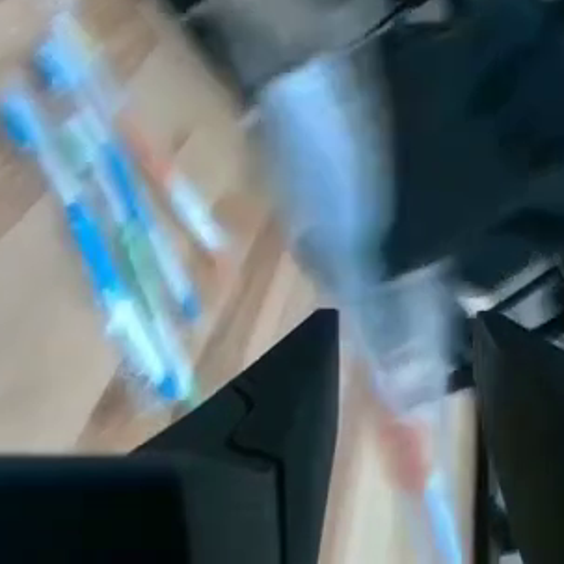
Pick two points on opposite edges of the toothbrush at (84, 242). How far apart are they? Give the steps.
True size ≈ 19.2 cm
Endpoints: (2, 96), (174, 400)
Apparent size = √((174 - 2)² + (400 - 96)²) = 349 px
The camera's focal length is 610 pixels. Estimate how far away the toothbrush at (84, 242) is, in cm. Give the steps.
Distance = focal length × true size / apparent size = 610 × 19.2 / 349 = 33.6 cm
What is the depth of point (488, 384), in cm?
9.5
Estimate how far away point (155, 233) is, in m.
0.380
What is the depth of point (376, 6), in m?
0.880
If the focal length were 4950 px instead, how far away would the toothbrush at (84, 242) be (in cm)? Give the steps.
Distance = focal length × true size / apparent size = 4950 × 19.2 / 349 = 272.3 cm
